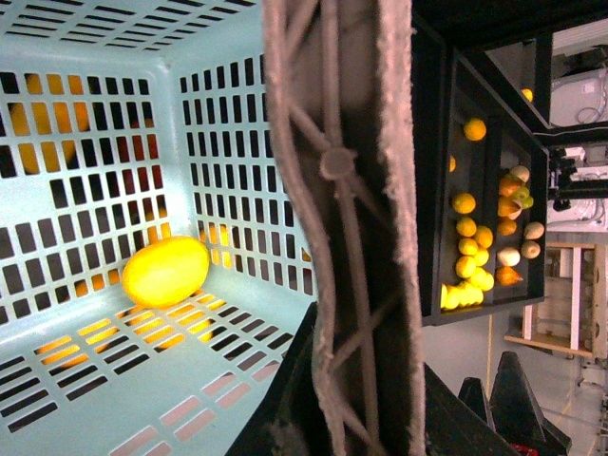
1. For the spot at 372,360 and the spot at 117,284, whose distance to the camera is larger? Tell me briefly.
Looks like the spot at 117,284.
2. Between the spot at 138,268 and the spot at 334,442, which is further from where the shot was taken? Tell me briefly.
the spot at 138,268
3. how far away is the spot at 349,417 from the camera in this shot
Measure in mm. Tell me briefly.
Estimated at 55 mm.
